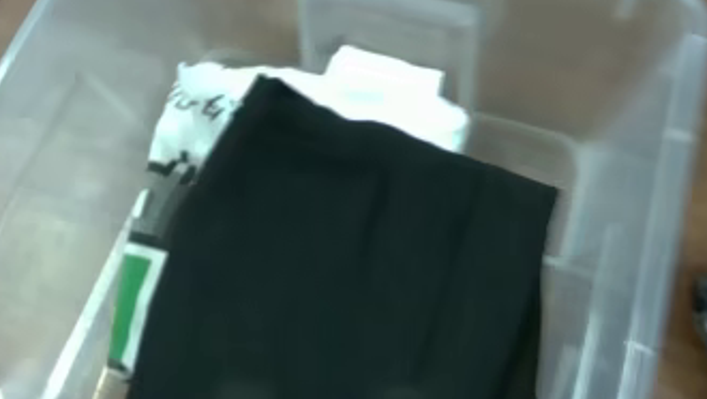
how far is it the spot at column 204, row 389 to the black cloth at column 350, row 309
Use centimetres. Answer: 6.9 cm.
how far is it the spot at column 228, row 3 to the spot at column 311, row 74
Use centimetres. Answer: 6.4 cm.
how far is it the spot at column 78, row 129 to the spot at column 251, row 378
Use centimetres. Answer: 15.9 cm.
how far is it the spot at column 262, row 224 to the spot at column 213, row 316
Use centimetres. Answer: 4.4 cm.
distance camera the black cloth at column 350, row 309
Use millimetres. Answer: 288 mm.
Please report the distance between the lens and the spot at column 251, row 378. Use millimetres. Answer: 290 mm.
